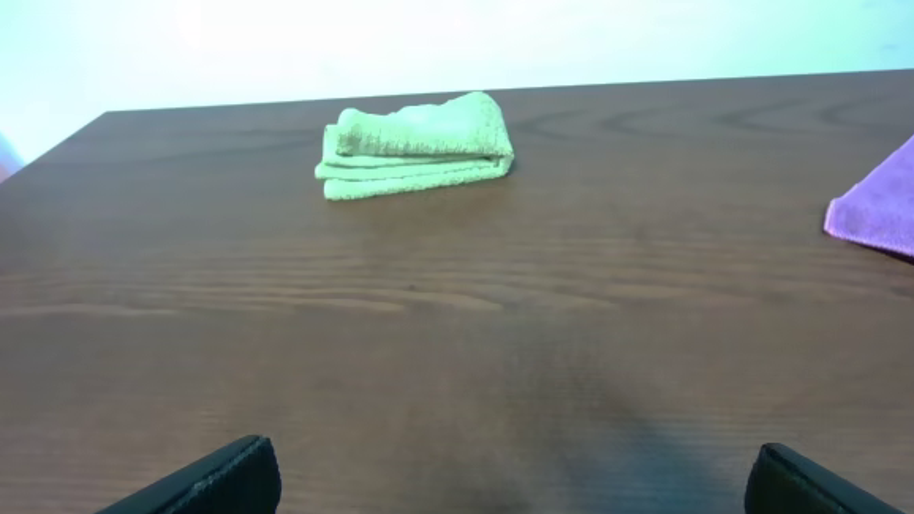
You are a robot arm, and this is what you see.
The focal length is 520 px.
How far does the hand need to go straight ahead to be even with the lime-green cloth near x=418, y=144 (m)? Reply in plain English.
=> Still 0.355 m.
Lateral offset direction of the lime-green cloth near x=418, y=144 relative to the TCP: left or right? Reply in plain English.
=> The lime-green cloth near x=418, y=144? left.
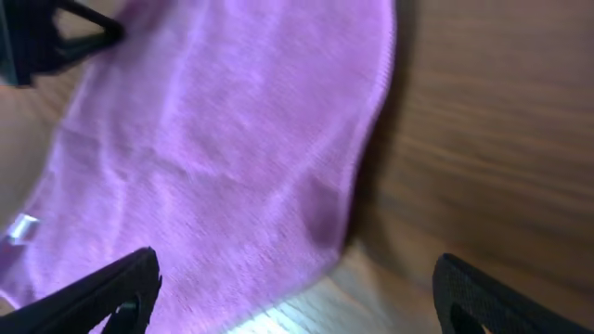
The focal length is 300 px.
How far does the hand need to go straight ahead to be even with the cloth near x=223, y=159 (m)? Reply in plain English.
=> Still 0.111 m.
Lateral offset direction of the cloth near x=223, y=159 relative to the TCP: left or right? Reply in plain English.
=> The cloth near x=223, y=159? left.
